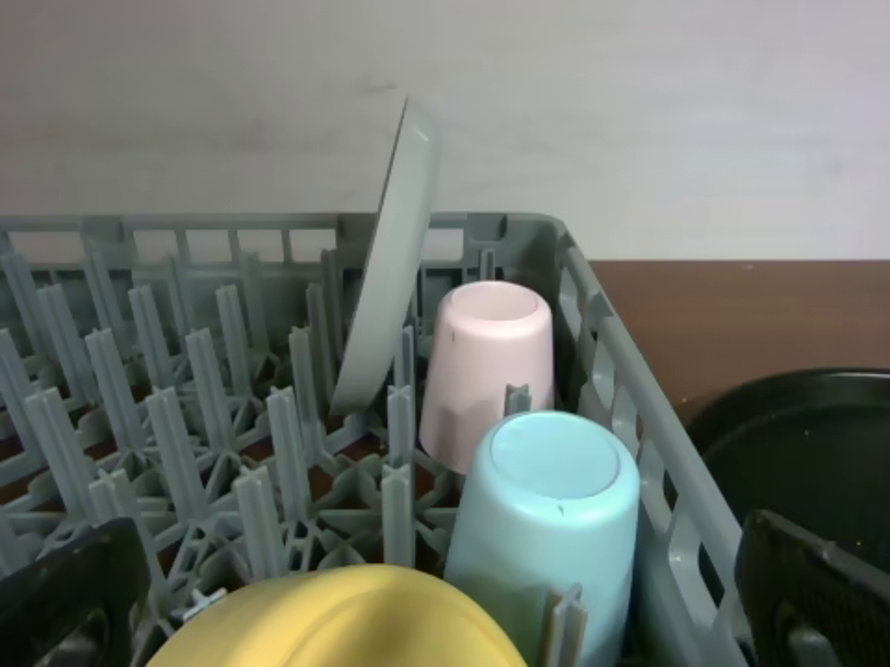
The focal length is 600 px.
Which horizontal and vertical shift centers the end effector on the bowl at (332,621)?
1) right 1.0 inches, up 2.1 inches
2) right 1.0 inches, down 2.1 inches
3) left 1.0 inches, up 2.1 inches
4) left 1.0 inches, down 2.1 inches
4)
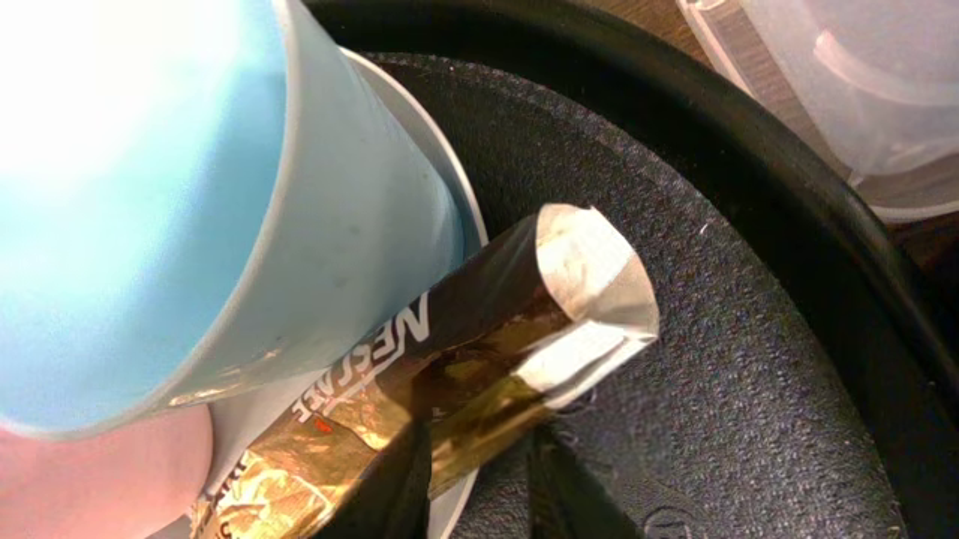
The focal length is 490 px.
Which horizontal and vertical shift centers the end effector on the foil wrapper at (448,373)?
Left 0.2 inches, up 0.5 inches.
